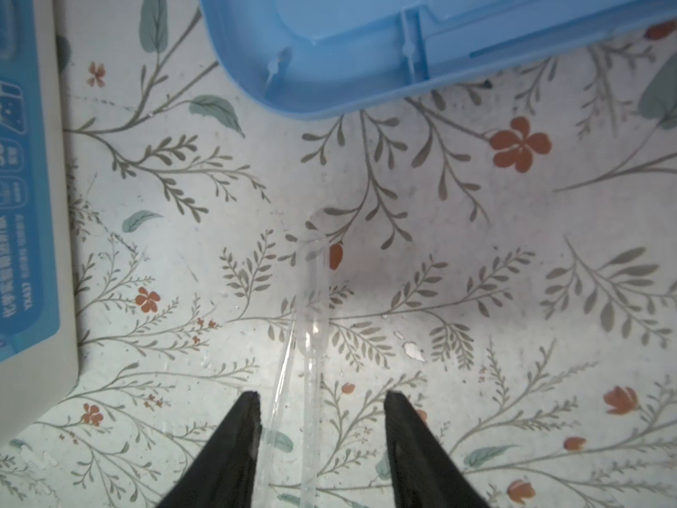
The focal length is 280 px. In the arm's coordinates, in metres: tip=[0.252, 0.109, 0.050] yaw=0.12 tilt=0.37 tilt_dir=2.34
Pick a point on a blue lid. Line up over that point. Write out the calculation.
Blue lid: pixel (321, 59)
Spot straight below the gripper: (338, 347)
Offset right in the image ≈ -0.006 m
Offset up in the image ≈ 0.114 m
Image right, in the arm's axes = (cos(yaw), sin(yaw)) = (cos(0.12), sin(0.12)) = (0.993, 0.120)
Image up, in the arm's axes = (-sin(yaw), cos(yaw)) = (-0.120, 0.993)
Move = offset right · image right + offset up · image up = -0.006 · (0.993, 0.120) + 0.114 · (-0.120, 0.993) = (-0.020, 0.112) m
New position = tip + move = (0.252, 0.109) + (-0.020, 0.112) = (0.232, 0.221) m
Length of the move = √((-0.020)² + 0.112²) = 0.114 m
Lined up before moving (within 0.02 m)? 0.114 ≥ 0.02, so no
